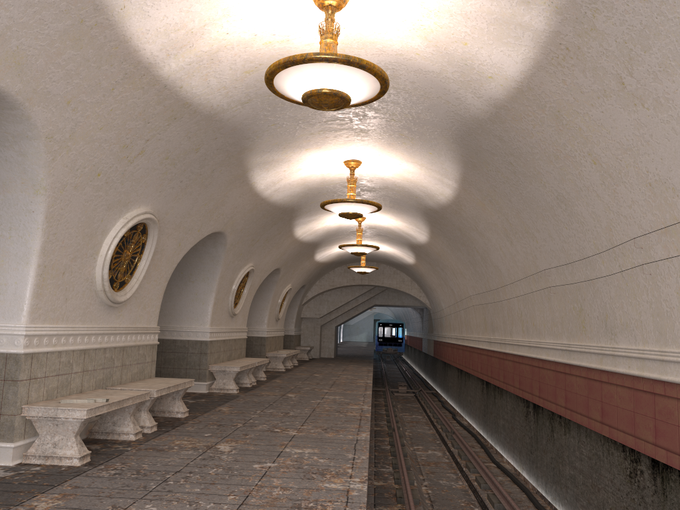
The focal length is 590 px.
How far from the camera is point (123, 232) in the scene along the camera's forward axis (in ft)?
21.6

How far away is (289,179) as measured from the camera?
9969 millimetres

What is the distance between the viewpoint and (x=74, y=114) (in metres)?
4.88

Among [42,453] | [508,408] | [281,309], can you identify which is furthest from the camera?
[281,309]

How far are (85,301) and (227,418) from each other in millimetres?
2819

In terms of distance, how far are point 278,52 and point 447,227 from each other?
683cm

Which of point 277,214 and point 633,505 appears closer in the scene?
point 633,505

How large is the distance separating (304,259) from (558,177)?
12356mm

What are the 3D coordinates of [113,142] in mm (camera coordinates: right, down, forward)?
(-2159, -1071, 5606)

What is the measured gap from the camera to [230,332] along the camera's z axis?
12872 mm

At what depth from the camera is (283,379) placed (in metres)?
14.5

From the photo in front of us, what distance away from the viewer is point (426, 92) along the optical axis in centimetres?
639

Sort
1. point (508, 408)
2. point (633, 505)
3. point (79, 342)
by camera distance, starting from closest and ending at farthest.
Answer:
point (633, 505), point (79, 342), point (508, 408)

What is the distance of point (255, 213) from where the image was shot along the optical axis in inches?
419

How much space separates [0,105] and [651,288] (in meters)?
5.40

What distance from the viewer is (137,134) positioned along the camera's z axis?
5.83 metres

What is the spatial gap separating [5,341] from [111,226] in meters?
1.69

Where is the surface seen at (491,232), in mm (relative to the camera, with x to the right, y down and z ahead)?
(2440, -370, 9513)

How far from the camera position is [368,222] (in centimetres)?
1506

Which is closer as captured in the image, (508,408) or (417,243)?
(508,408)

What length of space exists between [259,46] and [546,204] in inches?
143

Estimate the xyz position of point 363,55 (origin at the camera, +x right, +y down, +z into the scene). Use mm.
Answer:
(234, -1984, 5856)

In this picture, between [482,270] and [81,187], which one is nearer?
[81,187]
